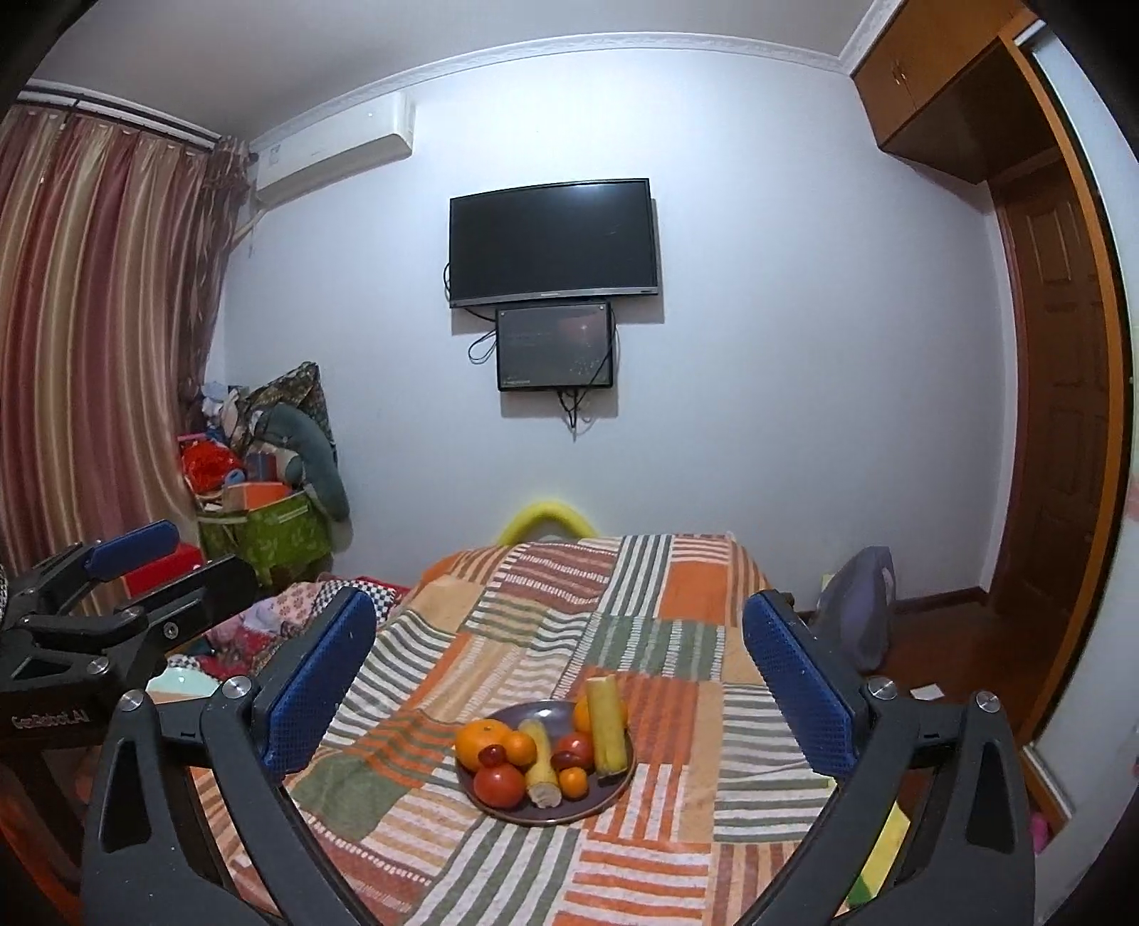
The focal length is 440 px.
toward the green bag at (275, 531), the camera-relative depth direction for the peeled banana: farther
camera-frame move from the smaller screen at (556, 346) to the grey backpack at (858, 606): 1.040 meters to the right, 0.873 meters down and 0.205 meters back
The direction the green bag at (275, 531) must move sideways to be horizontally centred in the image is right.
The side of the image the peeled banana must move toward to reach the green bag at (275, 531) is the left.
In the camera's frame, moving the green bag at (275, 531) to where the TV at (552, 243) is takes 1.048 meters to the right, 0.999 meters up and 0.054 meters back.
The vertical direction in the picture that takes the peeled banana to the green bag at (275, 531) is up.
